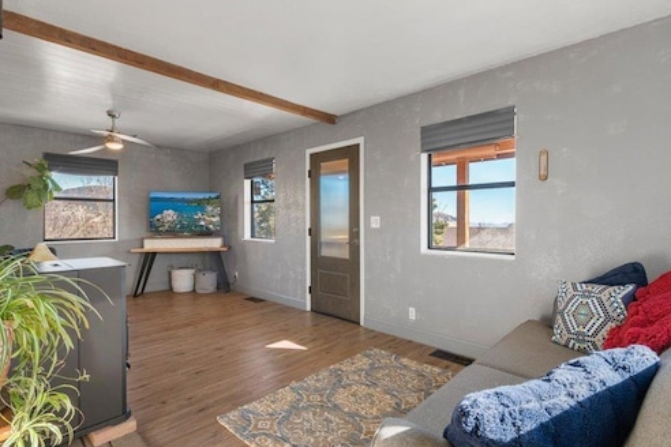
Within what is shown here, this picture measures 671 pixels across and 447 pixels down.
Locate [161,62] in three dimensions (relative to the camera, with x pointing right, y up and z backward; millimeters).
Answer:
(-1342, 1251, -2845)

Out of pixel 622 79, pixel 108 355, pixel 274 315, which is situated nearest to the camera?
pixel 108 355

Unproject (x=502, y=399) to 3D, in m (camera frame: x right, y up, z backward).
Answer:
(0.37, -0.39, -0.75)

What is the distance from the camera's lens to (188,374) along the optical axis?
2.78 metres

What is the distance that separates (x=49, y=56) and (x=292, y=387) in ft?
9.92

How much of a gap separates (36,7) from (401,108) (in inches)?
109

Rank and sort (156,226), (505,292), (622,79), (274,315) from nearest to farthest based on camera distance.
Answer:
1. (622,79)
2. (505,292)
3. (274,315)
4. (156,226)

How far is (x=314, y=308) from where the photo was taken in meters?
4.57

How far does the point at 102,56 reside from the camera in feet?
8.50

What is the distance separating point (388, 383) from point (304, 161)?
304cm

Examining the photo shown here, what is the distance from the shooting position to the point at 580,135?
2.43 metres

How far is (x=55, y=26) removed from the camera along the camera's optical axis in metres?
2.37

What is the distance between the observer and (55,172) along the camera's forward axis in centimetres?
510

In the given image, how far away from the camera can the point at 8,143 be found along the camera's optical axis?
475cm

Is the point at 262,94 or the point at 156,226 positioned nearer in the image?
the point at 262,94

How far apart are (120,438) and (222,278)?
163 inches

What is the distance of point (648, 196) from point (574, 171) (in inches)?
17.8

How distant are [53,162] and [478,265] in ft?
18.4

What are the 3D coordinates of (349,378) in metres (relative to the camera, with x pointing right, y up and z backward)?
(0.11, -1.15, -2.62)

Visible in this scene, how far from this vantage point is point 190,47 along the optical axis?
2.61 meters

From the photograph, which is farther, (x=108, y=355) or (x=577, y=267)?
(x=577, y=267)

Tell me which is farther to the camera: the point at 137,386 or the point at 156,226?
the point at 156,226

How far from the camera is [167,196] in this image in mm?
5823
